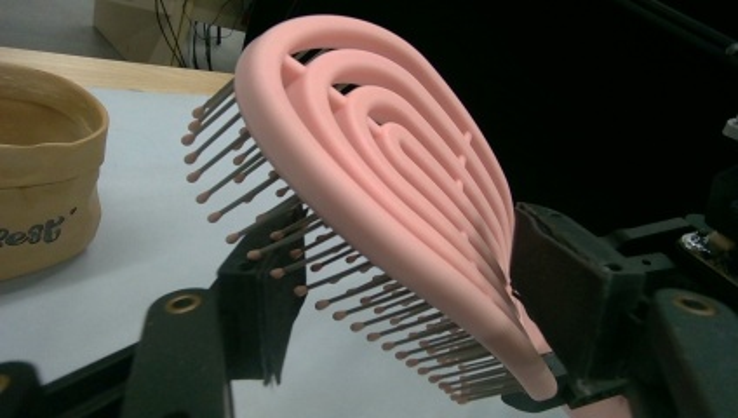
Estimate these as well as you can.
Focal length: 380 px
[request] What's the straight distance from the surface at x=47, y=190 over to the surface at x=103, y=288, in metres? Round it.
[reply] About 0.06 metres, straight-line.
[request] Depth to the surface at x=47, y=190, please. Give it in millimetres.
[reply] The surface at x=47, y=190 sits about 155 millimetres away.
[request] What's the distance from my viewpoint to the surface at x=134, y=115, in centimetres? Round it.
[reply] Its depth is about 32 centimetres.
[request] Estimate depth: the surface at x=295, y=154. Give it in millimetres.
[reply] It's roughly 60 millimetres from the lens.
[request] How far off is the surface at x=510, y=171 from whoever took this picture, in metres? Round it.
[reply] The surface at x=510, y=171 sits about 1.09 metres away.
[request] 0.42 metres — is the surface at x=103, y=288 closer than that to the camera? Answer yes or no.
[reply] Yes.
